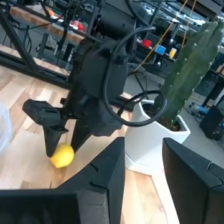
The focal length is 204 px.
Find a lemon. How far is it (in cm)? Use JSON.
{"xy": [62, 156], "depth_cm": 36.3}
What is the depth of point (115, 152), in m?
0.08
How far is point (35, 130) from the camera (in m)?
0.45
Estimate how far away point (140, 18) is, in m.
0.30
